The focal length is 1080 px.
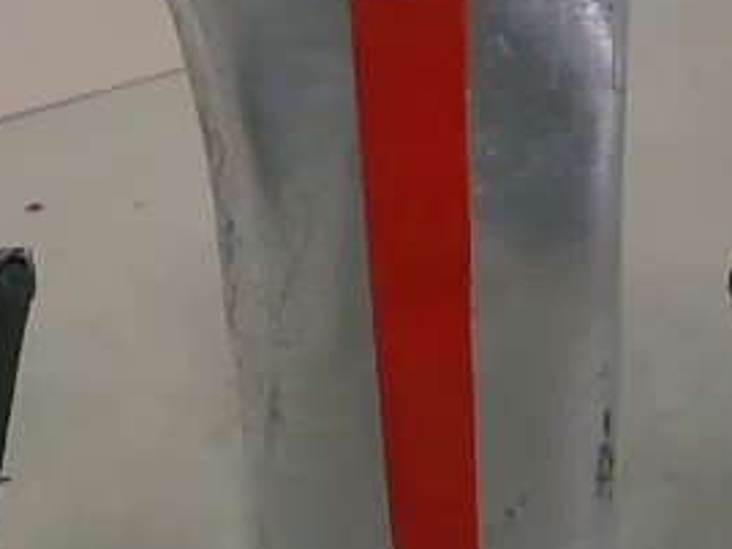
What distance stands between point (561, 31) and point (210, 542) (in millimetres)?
92

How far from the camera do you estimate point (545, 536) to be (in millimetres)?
132

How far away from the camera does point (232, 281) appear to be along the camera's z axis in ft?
0.40

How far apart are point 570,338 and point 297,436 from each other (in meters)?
0.03

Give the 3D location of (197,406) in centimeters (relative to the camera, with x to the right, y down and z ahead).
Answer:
(-2.8, 2.1, 17.6)

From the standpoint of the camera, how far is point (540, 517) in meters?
0.13

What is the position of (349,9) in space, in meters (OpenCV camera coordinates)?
(-0.002, -0.023, 0.092)

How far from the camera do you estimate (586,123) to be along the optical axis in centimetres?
10.6

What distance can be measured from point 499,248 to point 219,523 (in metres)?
0.07

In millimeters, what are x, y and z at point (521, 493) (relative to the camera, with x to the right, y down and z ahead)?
(17, 25, 126)

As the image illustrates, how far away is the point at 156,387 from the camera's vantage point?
18.0cm

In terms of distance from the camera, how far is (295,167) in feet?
0.34

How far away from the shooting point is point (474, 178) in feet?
0.33

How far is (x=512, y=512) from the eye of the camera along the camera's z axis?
127mm

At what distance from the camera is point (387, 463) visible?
0.12m
